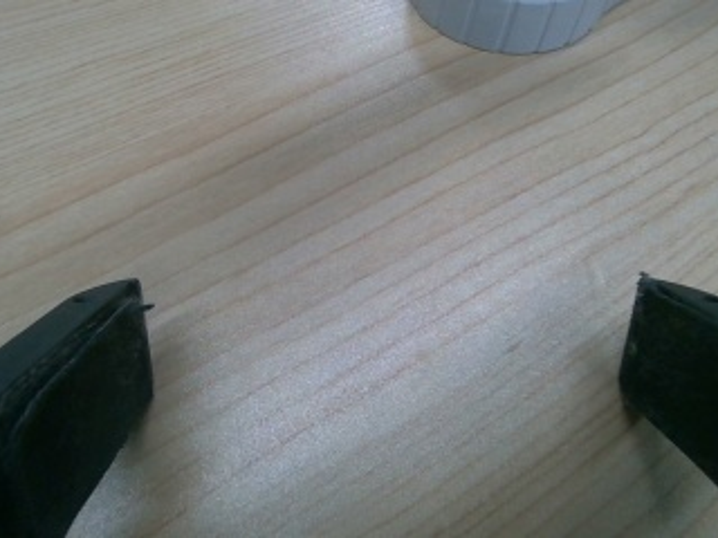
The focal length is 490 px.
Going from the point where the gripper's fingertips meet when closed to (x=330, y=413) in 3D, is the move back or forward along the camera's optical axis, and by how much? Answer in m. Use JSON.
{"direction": "back", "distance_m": 0.022}

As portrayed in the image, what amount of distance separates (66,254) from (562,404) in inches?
4.27

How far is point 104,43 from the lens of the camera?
0.443 ft

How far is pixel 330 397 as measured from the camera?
0.093 metres

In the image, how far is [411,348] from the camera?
0.323ft

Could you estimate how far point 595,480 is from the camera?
0.089 m

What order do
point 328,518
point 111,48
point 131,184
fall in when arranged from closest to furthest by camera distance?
point 328,518, point 131,184, point 111,48

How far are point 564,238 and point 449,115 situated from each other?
0.043m

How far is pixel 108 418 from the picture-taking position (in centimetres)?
7.1

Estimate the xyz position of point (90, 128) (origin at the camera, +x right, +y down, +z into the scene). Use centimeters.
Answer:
(-6.9, -3.6, 12.1)

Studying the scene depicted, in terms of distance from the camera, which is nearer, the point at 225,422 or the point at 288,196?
the point at 225,422

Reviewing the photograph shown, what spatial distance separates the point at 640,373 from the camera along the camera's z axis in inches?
3.24

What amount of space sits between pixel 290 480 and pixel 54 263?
0.229 feet

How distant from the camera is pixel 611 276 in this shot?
10.8cm

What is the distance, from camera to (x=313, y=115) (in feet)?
0.411

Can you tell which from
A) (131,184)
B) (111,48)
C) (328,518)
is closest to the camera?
(328,518)

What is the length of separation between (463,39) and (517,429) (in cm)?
10.5

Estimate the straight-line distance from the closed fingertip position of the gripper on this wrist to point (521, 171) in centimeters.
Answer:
4.8

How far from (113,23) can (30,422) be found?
12.9 cm

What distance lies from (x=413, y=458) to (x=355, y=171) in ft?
0.215

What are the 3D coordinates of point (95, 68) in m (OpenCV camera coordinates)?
(-0.073, -0.056, 0.131)

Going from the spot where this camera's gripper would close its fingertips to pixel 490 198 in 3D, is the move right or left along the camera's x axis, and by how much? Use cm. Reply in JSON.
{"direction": "right", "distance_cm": 2.7}

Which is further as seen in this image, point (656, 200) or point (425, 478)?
point (656, 200)

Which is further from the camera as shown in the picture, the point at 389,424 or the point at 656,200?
the point at 656,200

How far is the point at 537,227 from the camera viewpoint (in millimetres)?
112

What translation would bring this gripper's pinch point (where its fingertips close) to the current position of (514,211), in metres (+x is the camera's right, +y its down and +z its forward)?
(0.032, -0.021, 0.000)

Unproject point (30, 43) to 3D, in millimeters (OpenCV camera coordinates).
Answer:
(-95, -65, 134)
